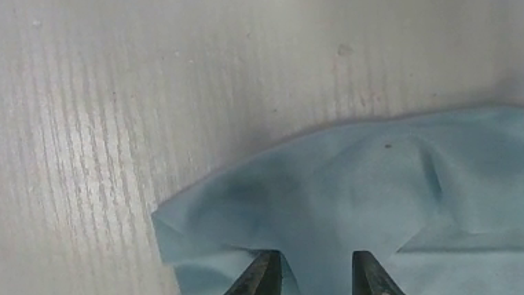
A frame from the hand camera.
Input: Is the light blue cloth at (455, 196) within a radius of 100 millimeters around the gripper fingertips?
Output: yep
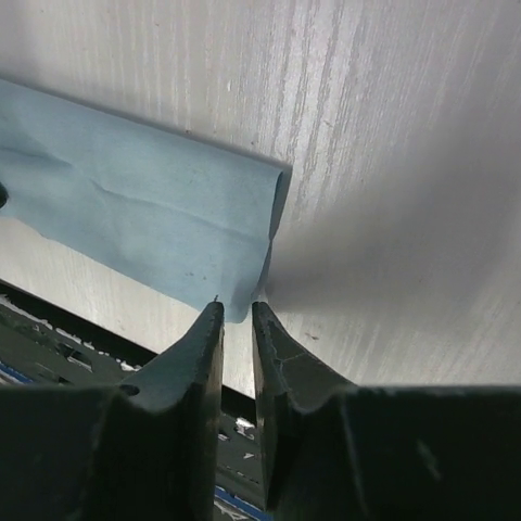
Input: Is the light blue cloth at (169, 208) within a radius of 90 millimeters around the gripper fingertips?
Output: yep
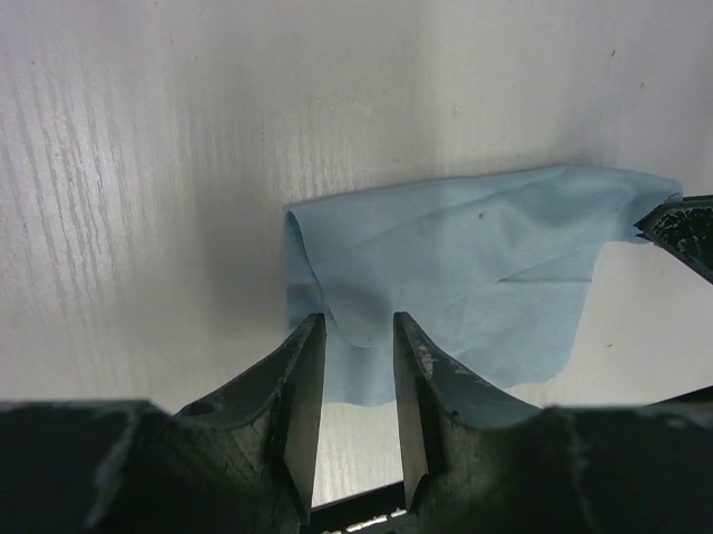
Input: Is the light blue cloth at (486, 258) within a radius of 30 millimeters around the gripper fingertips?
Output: nope
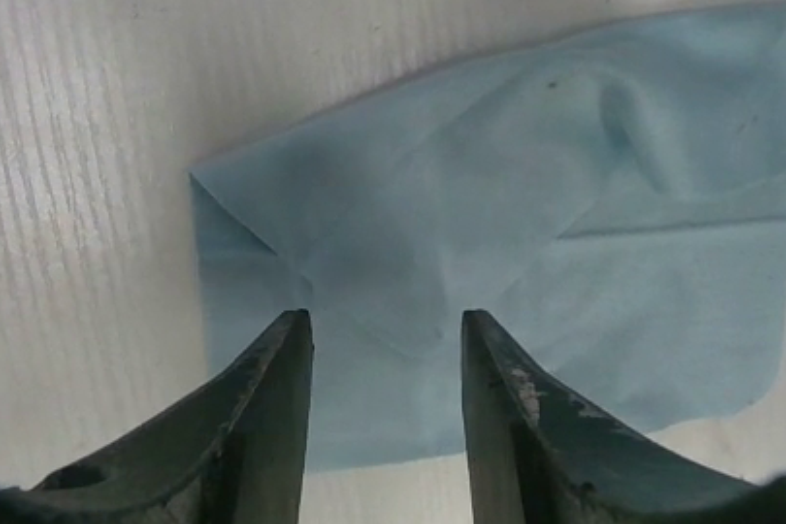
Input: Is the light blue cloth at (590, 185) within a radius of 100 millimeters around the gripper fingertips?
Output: yep
